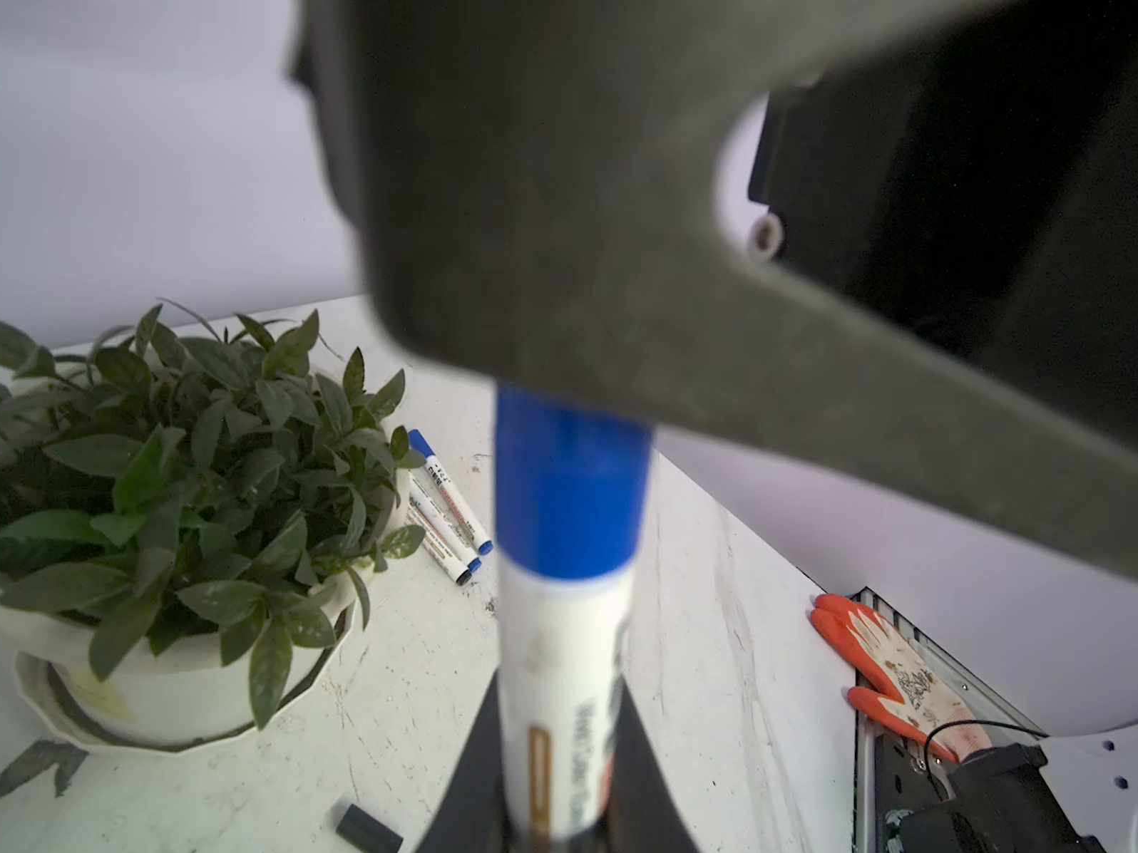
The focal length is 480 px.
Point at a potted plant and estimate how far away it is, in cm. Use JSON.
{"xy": [166, 514], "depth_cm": 15.4}
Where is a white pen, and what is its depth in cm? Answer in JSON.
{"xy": [446, 485], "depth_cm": 44.1}
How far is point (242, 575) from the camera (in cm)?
16.9
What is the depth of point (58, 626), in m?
0.155
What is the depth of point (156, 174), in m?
0.377
